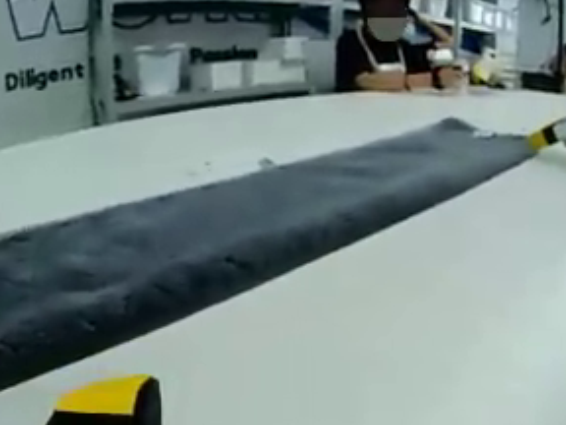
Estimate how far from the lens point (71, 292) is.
222 millimeters
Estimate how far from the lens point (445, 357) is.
173 millimeters
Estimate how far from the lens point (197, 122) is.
875 millimeters
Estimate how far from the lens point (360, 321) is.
209 millimeters
